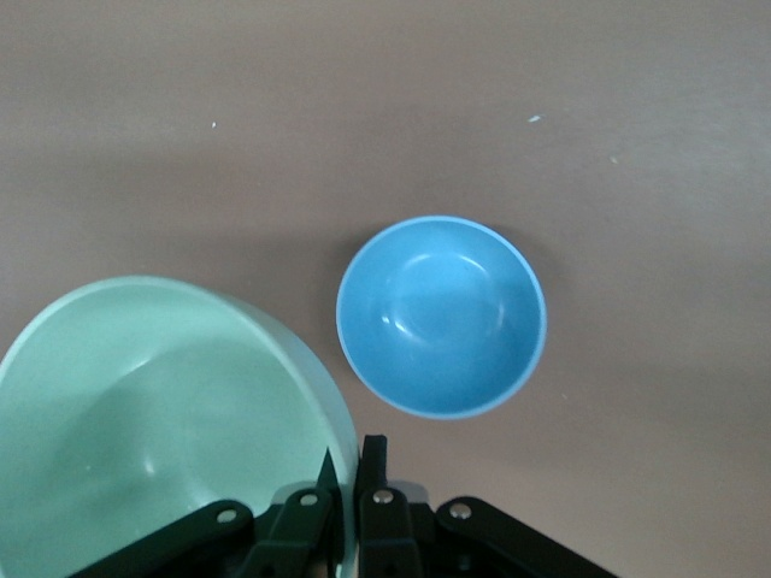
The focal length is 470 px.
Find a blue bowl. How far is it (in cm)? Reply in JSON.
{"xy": [442, 307], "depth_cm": 33.5}
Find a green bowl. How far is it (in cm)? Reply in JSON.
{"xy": [159, 397], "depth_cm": 17.6}
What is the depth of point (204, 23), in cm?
34.7
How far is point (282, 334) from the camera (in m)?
0.140
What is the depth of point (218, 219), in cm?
37.7
